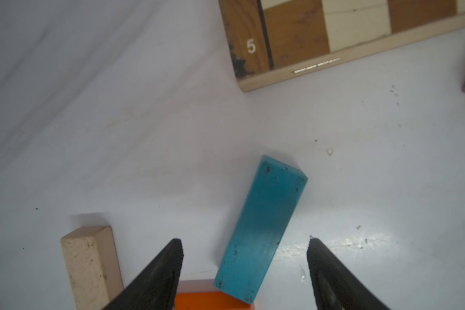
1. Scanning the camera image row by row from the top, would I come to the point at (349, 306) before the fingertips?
No
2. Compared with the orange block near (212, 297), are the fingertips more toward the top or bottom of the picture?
Top
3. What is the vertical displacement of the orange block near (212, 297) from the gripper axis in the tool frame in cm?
6.4 cm down
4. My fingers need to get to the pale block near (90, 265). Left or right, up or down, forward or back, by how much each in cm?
11.3 cm to the left; 3.9 cm down; 1.5 cm forward
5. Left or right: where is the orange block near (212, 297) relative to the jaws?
Left
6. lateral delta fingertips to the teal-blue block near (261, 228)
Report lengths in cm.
1.0 cm to the right
